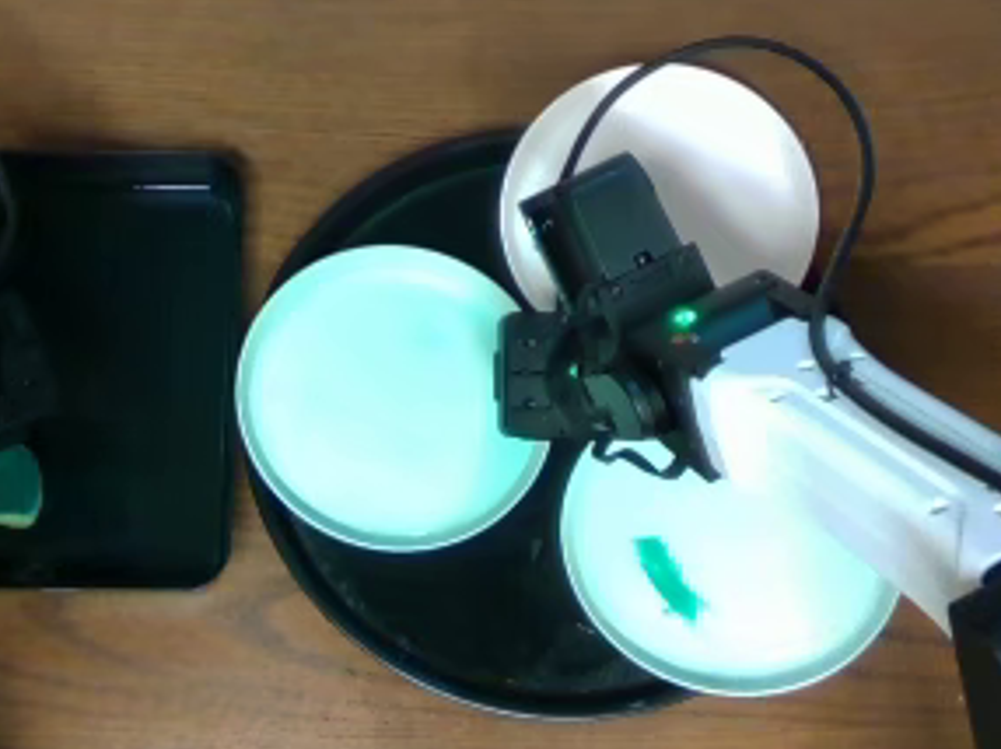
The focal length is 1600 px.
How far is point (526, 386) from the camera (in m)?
0.824
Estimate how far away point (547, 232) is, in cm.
73.5
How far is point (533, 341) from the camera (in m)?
0.826
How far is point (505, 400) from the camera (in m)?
0.822
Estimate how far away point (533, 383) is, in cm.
82.5
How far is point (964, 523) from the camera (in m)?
0.501
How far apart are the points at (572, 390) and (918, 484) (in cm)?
27.7
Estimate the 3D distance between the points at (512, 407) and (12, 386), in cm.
25.4
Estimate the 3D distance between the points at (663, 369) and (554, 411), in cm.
18.1
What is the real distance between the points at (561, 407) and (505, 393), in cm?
3.0
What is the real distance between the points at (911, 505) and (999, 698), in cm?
7.7
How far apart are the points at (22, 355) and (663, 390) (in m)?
0.322
